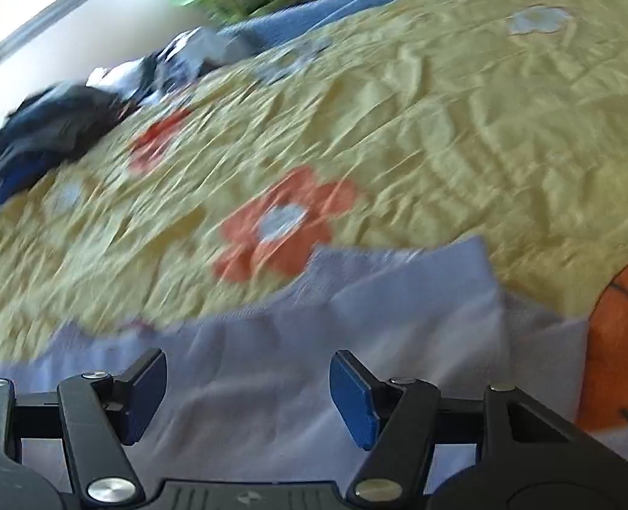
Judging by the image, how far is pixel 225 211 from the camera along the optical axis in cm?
31.5

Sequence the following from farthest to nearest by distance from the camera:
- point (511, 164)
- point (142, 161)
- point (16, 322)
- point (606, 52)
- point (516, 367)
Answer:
point (142, 161) → point (16, 322) → point (606, 52) → point (511, 164) → point (516, 367)

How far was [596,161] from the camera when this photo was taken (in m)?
0.192

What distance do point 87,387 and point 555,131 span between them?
0.808ft

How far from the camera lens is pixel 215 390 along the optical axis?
0.198 metres

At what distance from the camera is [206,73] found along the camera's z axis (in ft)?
2.280

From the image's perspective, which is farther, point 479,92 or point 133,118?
point 133,118

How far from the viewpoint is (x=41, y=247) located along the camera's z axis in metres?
0.460

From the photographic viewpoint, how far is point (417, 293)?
0.179 m

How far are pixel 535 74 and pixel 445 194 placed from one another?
12.7 cm

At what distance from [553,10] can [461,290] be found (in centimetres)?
31.2

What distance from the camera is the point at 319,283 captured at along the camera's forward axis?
0.218 meters

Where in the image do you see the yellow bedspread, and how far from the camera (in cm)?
[435, 117], 28.1 cm

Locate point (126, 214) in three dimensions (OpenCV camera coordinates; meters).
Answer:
(-0.175, -0.039, 0.400)

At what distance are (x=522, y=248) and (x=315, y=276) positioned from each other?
0.100 metres

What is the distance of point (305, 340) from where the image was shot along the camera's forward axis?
0.198 metres

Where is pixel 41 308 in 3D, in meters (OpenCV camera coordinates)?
(-0.227, 0.046, 0.332)

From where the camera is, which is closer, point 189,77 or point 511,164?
point 511,164
